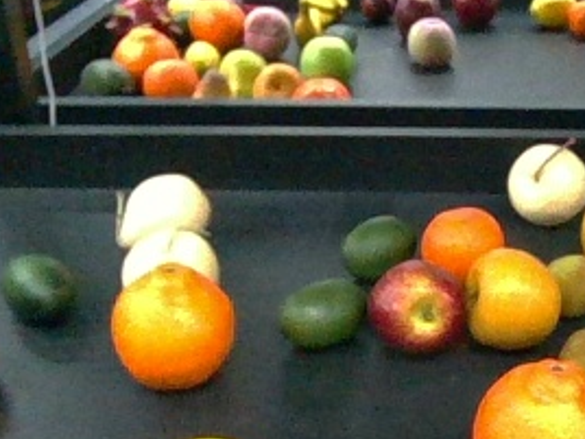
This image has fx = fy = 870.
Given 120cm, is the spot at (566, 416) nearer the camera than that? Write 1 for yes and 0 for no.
1
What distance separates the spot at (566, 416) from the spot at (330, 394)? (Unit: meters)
0.220m
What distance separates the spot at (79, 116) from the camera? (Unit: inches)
48.8in
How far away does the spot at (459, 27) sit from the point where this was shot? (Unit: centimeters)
190.2cm
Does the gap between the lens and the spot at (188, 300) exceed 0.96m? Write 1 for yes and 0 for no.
0
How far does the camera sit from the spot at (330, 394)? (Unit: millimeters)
696mm
